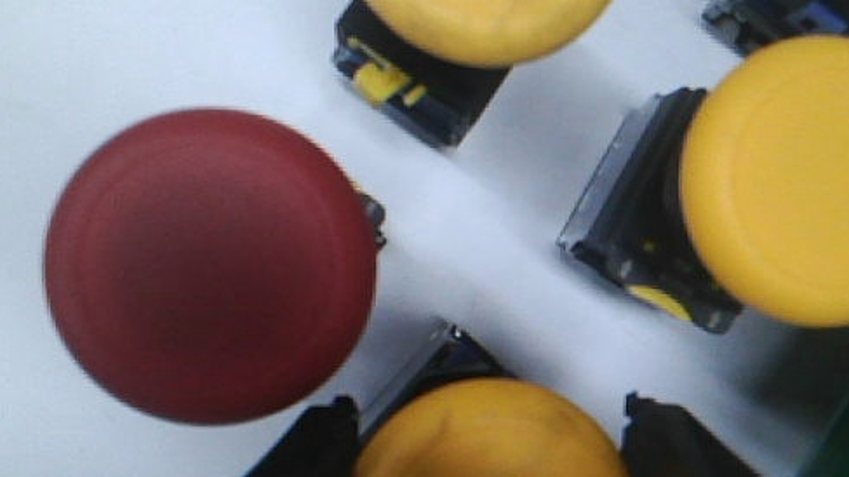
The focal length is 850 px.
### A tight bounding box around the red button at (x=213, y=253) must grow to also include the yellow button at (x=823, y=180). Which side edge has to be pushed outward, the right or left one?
Right.

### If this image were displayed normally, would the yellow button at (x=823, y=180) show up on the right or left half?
Right.

